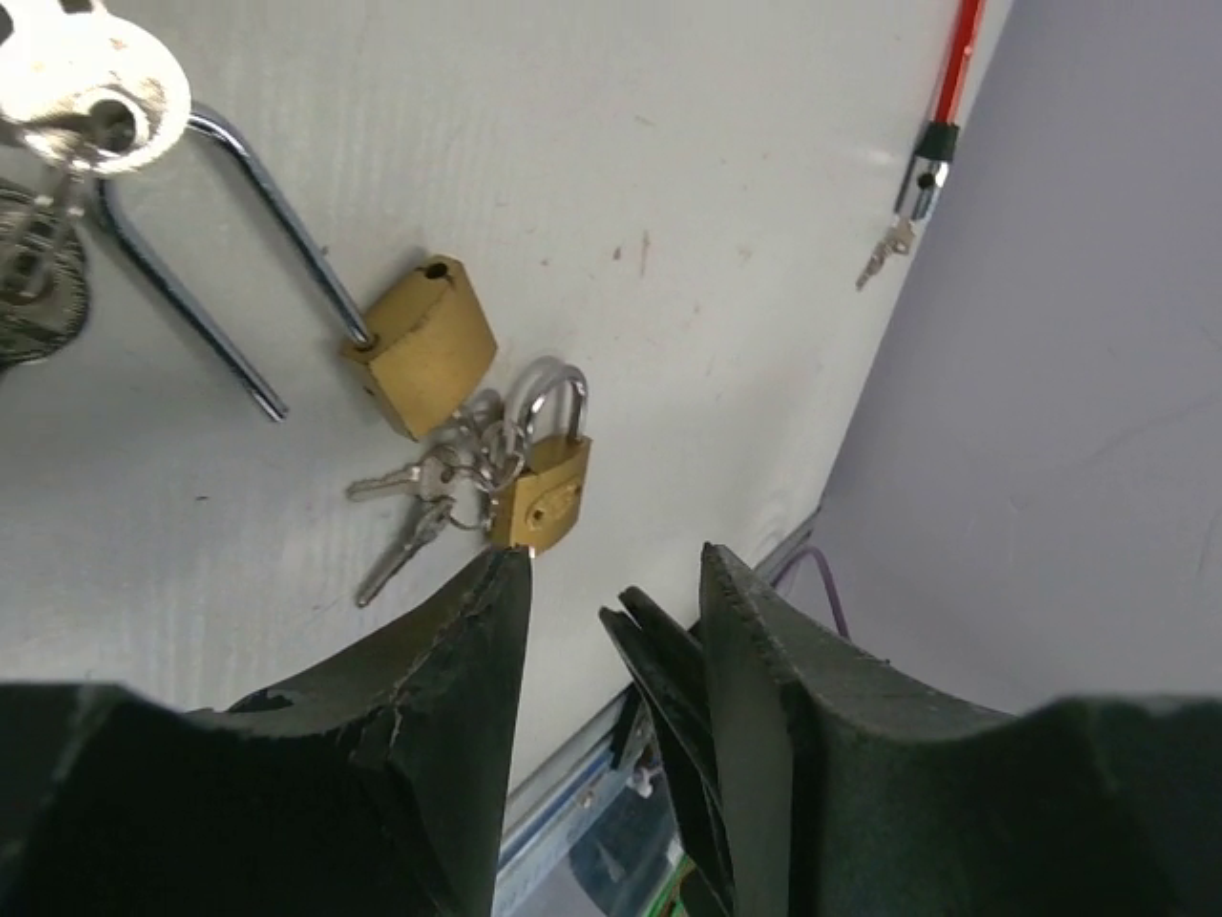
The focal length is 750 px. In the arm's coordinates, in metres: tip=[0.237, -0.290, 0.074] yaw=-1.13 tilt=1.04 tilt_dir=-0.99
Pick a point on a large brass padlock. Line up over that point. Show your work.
Large brass padlock: pixel (430, 354)
Going straight down, the gripper lands at: (396, 455)
Error right in the picture ≈ 0.004 m
Error up in the picture ≈ 0.030 m
Picture right, in the arm's axes = (cos(yaw), sin(yaw)) = (cos(-1.13), sin(-1.13)) = (0.427, -0.904)
Picture up, in the arm's axes = (-sin(yaw), cos(yaw)) = (0.904, 0.427)
Move = error right * picture right + error up * picture up = 0.004 * (0.427, -0.904) + 0.030 * (0.904, 0.427) = (0.029, 0.009) m
Goal = tip + move = (0.237, -0.290) + (0.029, 0.009) = (0.266, -0.281) m
Distance to move = sqrt(0.029^2 + 0.009^2) = 0.030 m
Lined up before the move (within 0.02 m)? 0.030 >= 0.02, so no
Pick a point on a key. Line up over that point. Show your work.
Key: pixel (426, 526)
Going straight down, the gripper lands at: (396, 455)
Error right in the picture ≈ 0.004 m
Error up in the picture ≈ -0.027 m
Picture right, in the arm's axes = (cos(yaw), sin(yaw)) = (cos(-1.13), sin(-1.13)) = (0.427, -0.904)
Picture up, in the arm's axes = (-sin(yaw), cos(yaw)) = (0.904, 0.427)
Move = error right * picture right + error up * picture up = 0.004 * (0.427, -0.904) + (-0.027) * (0.904, 0.427) = (-0.023, -0.015) m
Goal = tip + move = (0.237, -0.290) + (-0.023, -0.015) = (0.214, -0.305) m
Distance to move = sqrt((-0.023)^2 + (-0.015)^2) = 0.027 m
Lined up before the move (within 0.02 m)? 0.027 >= 0.02, so no
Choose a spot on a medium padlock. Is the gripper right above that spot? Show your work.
Medium padlock: pixel (541, 507)
Going straight down, the gripper lands at: (396, 455)
Error right in the picture ≈ 0.035 m
Error up in the picture ≈ -0.041 m
Picture right, in the arm's axes = (cos(yaw), sin(yaw)) = (cos(-1.13), sin(-1.13)) = (0.427, -0.904)
Picture up, in the arm's axes = (-sin(yaw), cos(yaw)) = (0.904, 0.427)
Move = error right * picture right + error up * picture up = 0.035 * (0.427, -0.904) + (-0.041) * (0.904, 0.427) = (-0.022, -0.049) m
Goal = tip + move = (0.237, -0.290) + (-0.022, -0.049) = (0.215, -0.339) m
Distance to move = sqrt((-0.022)^2 + (-0.049)^2) = 0.054 m
Lined up (within 0.02 m)? 0.054 >= 0.02, so no
